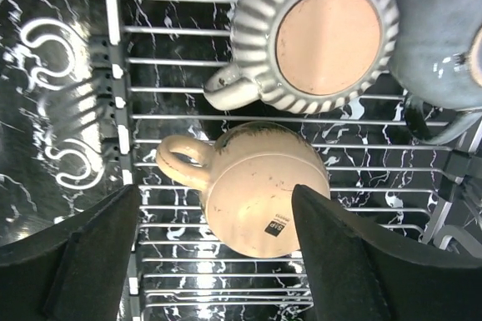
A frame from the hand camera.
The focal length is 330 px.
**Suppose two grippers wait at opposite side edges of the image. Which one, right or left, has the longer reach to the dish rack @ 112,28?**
right

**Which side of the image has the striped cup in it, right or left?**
right

